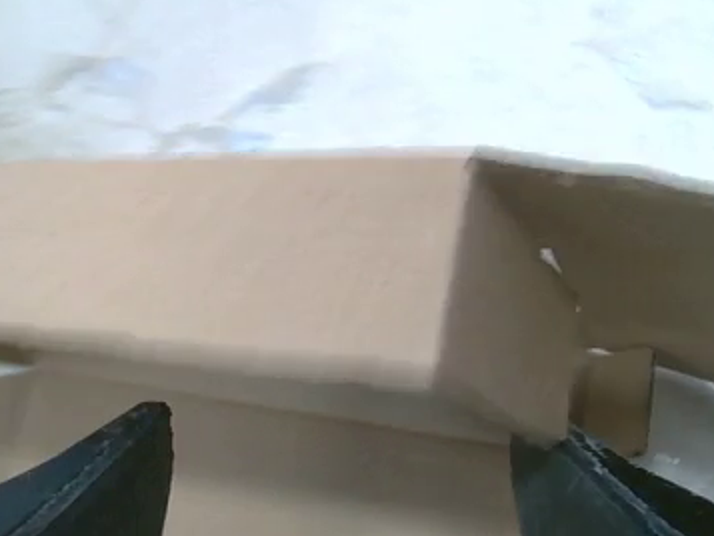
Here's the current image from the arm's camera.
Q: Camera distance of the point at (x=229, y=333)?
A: 0.105 m.
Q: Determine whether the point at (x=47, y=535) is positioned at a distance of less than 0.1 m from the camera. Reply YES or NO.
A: YES.
